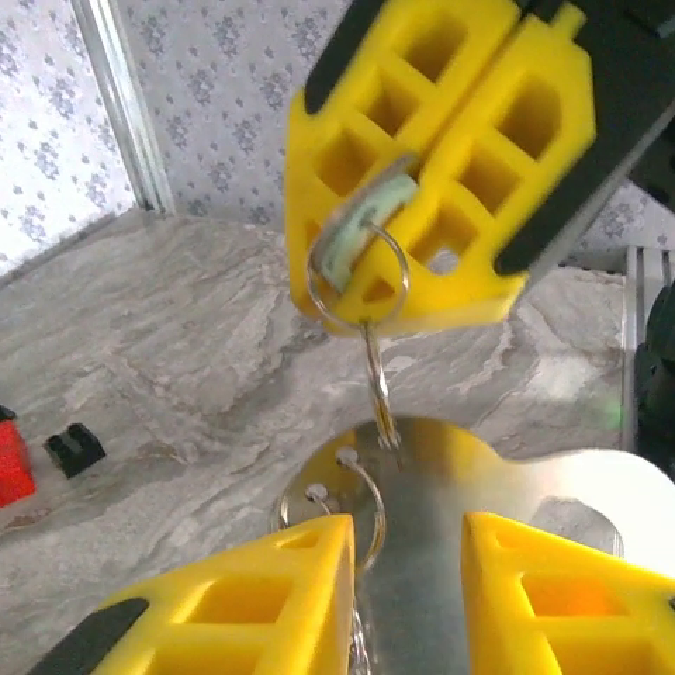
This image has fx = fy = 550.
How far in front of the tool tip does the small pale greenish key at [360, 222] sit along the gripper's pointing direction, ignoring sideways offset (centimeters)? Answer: 2.0 cm
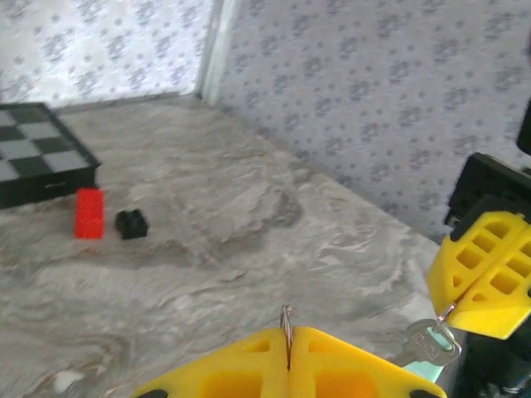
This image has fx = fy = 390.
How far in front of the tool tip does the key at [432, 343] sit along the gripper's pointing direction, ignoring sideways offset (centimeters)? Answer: 7.8 cm
